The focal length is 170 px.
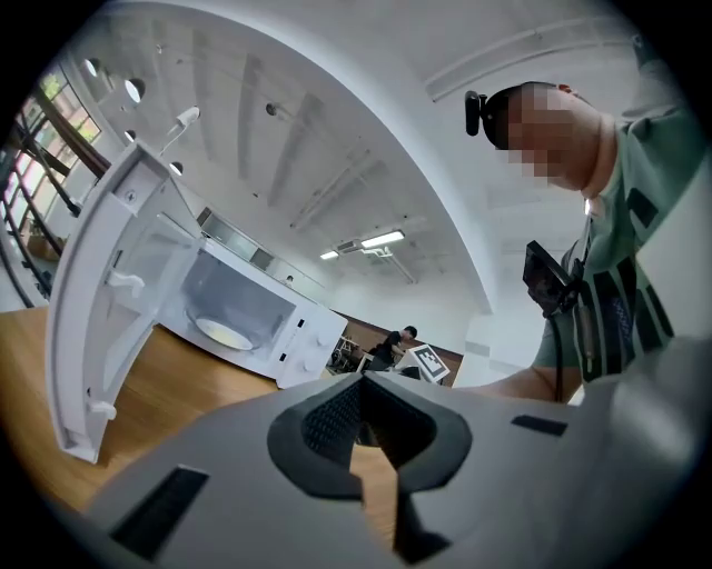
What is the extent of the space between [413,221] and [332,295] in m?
4.141

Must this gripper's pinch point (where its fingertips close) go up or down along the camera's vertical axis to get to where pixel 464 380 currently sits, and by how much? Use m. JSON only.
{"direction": "down", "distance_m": 1.357}

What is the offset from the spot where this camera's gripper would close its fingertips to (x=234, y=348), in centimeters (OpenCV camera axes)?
(-30.8, 9.3, 22.7)

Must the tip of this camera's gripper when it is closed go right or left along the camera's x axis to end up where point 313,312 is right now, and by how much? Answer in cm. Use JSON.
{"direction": "left", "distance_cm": 13.0}

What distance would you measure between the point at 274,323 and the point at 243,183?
6.561 meters

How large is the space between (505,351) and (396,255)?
117.89 inches

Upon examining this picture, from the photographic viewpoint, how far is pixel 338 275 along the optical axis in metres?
6.190

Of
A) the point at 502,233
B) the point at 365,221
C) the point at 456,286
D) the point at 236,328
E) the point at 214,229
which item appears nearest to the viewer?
the point at 236,328

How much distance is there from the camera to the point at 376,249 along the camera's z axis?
11.601 feet

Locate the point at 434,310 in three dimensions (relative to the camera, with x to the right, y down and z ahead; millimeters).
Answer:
(1534, 469, 3252)

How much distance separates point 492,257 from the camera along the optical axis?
6.656 feet

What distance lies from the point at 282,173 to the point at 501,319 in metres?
5.560

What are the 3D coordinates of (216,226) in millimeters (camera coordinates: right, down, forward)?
(-4703, -2036, 4383)

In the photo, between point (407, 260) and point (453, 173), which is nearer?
point (453, 173)

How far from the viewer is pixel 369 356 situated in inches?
119.44

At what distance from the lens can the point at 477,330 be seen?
2248 mm

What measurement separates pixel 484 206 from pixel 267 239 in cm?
584.1

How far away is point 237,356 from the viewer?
34.4 cm

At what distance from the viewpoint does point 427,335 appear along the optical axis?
307.1 centimetres

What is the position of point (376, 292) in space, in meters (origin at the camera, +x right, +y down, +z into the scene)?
(0.491, 0.146, 4.728)

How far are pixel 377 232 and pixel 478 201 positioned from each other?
2417mm

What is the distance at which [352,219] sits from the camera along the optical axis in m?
4.001

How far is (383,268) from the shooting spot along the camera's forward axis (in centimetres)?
479.4

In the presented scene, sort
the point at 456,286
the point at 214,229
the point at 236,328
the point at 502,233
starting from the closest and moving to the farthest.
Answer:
the point at 236,328
the point at 502,233
the point at 456,286
the point at 214,229

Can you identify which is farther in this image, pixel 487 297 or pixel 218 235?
pixel 218 235

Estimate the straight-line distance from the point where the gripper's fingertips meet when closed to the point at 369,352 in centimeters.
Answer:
336.1
